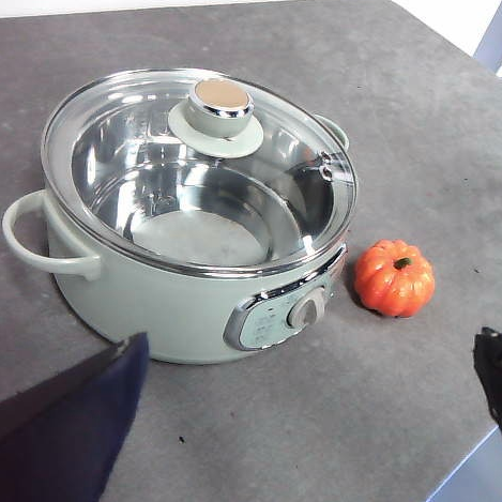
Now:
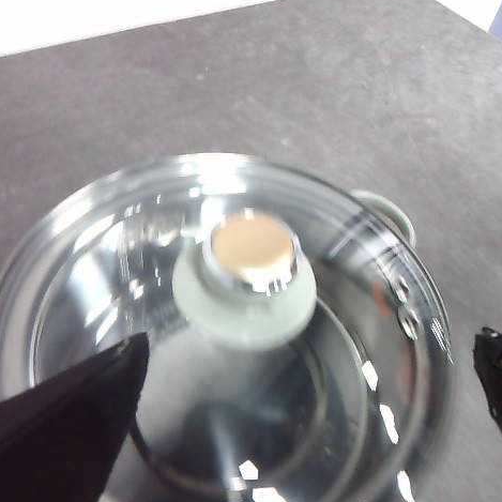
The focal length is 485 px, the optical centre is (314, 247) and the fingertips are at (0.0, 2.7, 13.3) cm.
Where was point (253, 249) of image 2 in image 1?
[222, 97]
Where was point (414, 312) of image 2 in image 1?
[332, 169]
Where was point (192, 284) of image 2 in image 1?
[181, 120]
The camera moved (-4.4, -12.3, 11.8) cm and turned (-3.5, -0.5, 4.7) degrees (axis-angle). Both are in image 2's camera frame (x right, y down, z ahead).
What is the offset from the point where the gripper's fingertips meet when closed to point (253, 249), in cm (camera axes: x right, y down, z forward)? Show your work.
Same point in image 1: (222, 97)
Lens distortion: small
Without the rotation = (222, 97) rotated by (3.5, 0.5, -4.7) degrees = (211, 72)
Disparity in y = 72 - 249 = -177 px
Pixels from centre = 72 - 247 = -175 px
Depth = (focal length * move down - pixels from centre * move ahead) / disparity = (485 * (-12.3) - (-175) * 11.8) / (-177) = (-5965.5 - (-2065)) / (-177) = -3900.5 / (-177) = 22.0 cm
Right of the camera = (x - centre x) * depth / focal length = (253 - 314) * 22.0 / 485 = -2.8 cm
Down from the camera = (y - centre y) * depth / focal length = (249 - 247) * 22.0 / 485 = 0.1 cm
Offset = (right, down, depth) - fingertips = (-2.8, 0.1, 22.0) - (0.0, 2.7, 13.3) = (-2.8, -2.6, 8.7) cm
Between the fingers? no
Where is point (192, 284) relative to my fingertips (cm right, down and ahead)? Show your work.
Same point in image 1: (181, 120)
Lens distortion: small
Without the rotation = (181, 120) rotated by (3.5, 0.5, -4.7) degrees = (172, 100)
Disparity in y = 100 - 284 = -184 px
Pixels from centre = 100 - 247 = -147 px
Depth = (focal length * move down - pixels from centre * move ahead) / disparity = (485 * (-12.3) - (-147) * 11.8) / (-184) = (-5965.5 - (-1734.6)) / (-184) = -4230.9 / (-184) = 23.0 cm
Right of the camera = (x - centre x) * depth / focal length = (192 - 314) * 23.0 / 485 = -5.8 cm
Down from the camera = (y - centre y) * depth / focal length = (284 - 247) * 23.0 / 485 = 1.8 cm
Offset = (right, down, depth) - fingertips = (-5.8, 1.8, 23.0) - (0.0, 2.7, 13.3) = (-5.8, -0.9, 9.7) cm
Between the fingers? no
